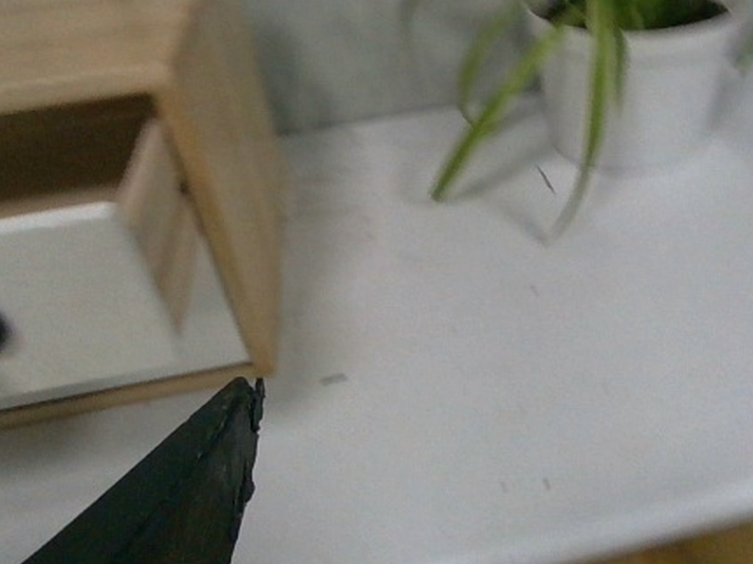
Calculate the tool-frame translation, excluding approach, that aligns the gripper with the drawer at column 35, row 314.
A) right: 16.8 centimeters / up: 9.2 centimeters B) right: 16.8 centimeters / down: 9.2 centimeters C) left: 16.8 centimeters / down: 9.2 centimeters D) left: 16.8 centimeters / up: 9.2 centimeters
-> C
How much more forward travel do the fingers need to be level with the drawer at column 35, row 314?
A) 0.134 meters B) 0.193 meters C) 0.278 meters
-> A
